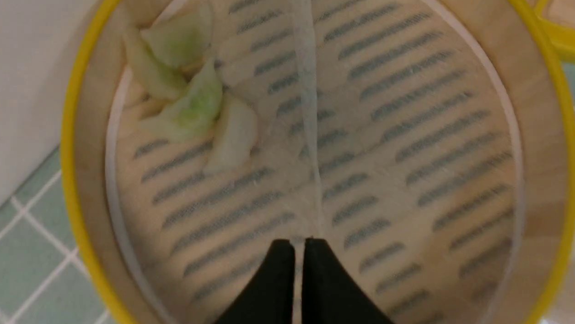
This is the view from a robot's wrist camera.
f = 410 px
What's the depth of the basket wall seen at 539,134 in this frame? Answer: 227 mm.
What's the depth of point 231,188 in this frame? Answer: 228 mm.
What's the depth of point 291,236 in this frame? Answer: 225 mm.
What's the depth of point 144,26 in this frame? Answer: 223 mm.
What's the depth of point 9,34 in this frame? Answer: 179 mm.
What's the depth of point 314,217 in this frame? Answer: 227 mm.
